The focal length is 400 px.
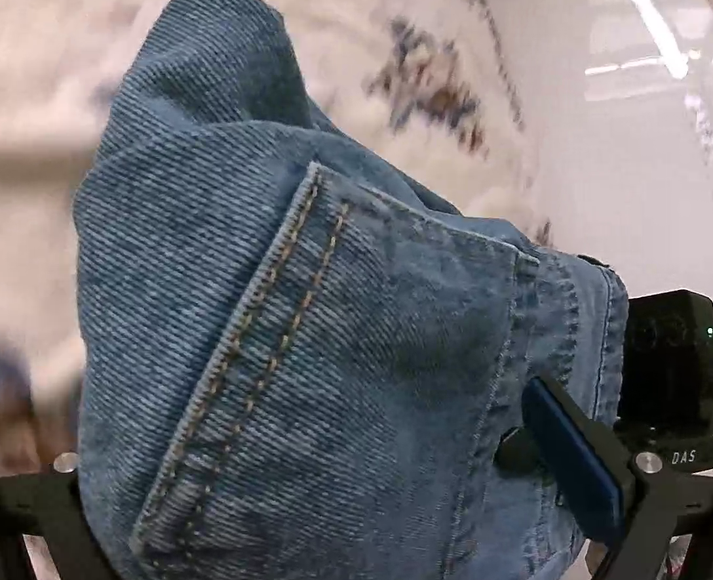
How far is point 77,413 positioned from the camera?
0.580 feet

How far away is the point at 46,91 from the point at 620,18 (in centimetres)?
89.6

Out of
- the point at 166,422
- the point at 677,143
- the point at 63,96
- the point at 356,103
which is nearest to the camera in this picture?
the point at 166,422

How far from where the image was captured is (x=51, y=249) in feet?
0.594

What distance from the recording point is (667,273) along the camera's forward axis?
20.51 inches

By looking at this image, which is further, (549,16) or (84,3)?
(549,16)

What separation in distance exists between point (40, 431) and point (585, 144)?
2.657ft

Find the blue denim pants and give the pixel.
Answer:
[301,337]

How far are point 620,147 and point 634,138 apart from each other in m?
0.035

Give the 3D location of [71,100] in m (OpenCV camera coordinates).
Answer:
(-0.183, -0.116, 0.188)

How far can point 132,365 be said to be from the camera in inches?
2.47

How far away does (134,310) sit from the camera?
0.206 feet

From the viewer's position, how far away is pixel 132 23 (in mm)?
218

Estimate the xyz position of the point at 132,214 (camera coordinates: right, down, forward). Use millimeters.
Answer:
(-41, -13, 64)

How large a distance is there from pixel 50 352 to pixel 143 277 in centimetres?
17.6

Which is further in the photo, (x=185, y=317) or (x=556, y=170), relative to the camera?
(x=556, y=170)

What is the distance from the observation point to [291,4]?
1.046 feet

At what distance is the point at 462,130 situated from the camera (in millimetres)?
481
